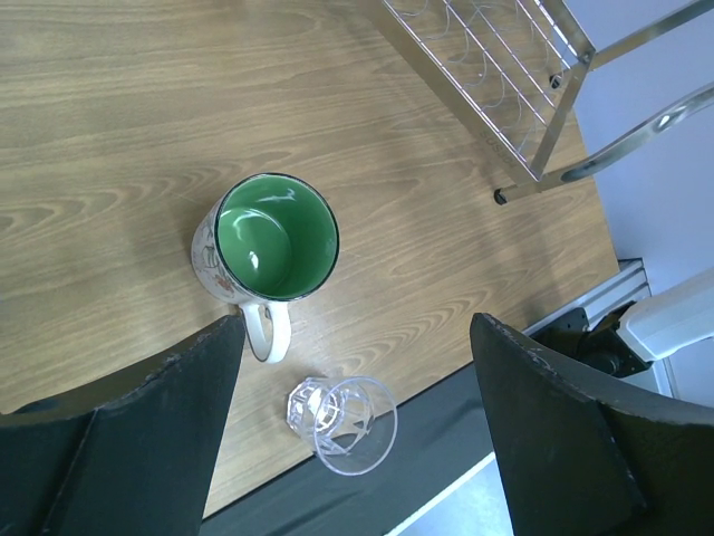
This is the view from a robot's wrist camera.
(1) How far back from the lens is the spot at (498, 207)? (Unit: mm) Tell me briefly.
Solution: The camera is 616 mm from the spot at (498, 207).
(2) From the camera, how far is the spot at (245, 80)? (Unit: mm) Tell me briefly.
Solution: 449 mm.
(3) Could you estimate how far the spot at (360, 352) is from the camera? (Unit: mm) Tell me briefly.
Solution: I'd say 483 mm.
